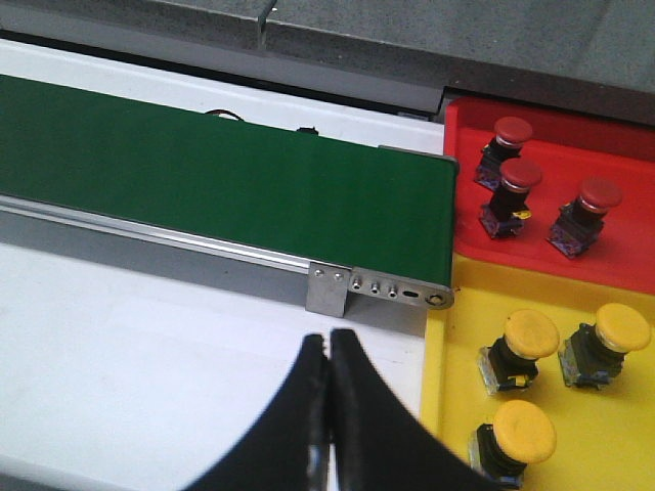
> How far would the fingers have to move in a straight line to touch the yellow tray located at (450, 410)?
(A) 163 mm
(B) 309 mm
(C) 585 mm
(B) 309 mm
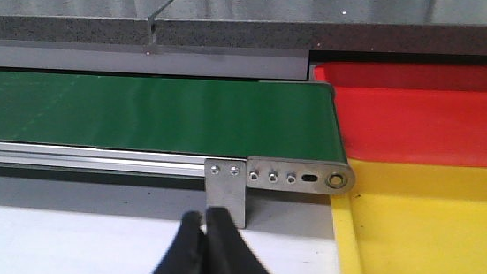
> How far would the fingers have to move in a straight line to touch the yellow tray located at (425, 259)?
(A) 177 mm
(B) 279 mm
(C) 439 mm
(B) 279 mm
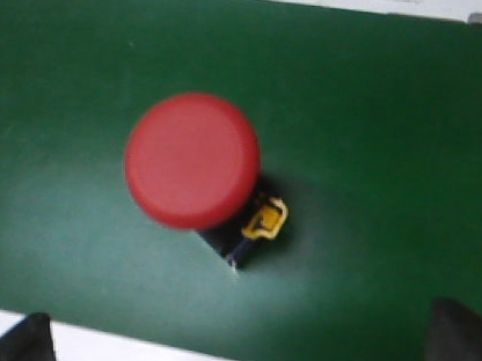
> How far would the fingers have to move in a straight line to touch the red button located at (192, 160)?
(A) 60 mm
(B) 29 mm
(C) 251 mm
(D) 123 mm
(A) 60 mm
